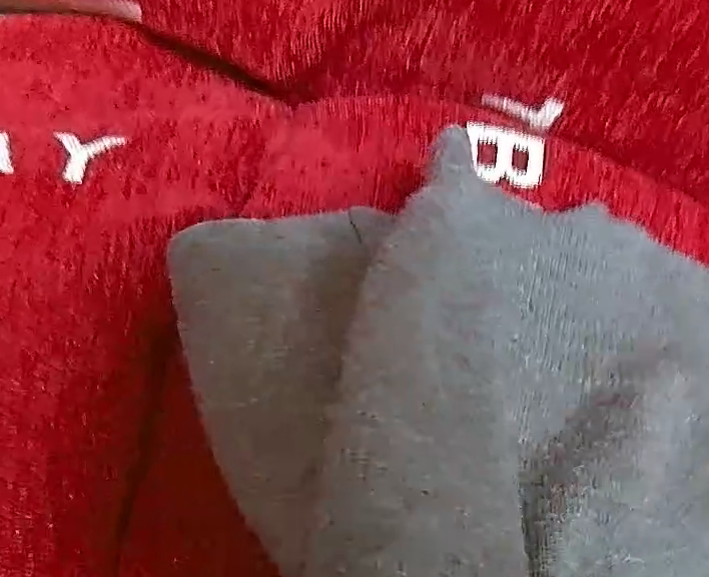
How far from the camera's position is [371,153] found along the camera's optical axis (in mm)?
256

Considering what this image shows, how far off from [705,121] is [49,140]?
10.15 inches

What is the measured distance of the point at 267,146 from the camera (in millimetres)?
264

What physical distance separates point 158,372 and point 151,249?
0.047m

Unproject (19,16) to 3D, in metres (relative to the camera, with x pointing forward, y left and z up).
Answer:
(0.252, 0.166, 0.142)

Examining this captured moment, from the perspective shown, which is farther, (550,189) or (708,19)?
(550,189)

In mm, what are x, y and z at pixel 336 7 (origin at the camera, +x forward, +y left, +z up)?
(229, 11, 113)

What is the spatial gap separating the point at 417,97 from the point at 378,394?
170 millimetres

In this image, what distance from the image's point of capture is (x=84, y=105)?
9.37 inches

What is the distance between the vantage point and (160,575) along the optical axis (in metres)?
0.147

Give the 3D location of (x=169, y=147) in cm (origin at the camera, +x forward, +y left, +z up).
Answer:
(24.2, 7.6, 6.0)

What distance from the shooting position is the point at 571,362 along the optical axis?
174 mm

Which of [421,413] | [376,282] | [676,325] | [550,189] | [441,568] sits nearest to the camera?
[441,568]

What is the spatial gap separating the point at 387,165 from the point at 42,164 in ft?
0.445

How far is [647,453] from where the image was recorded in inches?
5.96

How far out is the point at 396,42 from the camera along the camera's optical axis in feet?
0.798

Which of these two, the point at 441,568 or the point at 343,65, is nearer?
the point at 441,568

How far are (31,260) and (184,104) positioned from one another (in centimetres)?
10.5

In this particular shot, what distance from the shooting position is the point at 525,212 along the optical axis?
214 mm

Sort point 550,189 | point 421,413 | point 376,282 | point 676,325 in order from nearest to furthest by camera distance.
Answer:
point 421,413
point 376,282
point 676,325
point 550,189

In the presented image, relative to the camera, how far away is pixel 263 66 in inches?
10.37

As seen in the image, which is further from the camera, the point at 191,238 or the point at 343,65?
the point at 343,65

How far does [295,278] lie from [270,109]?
134 mm
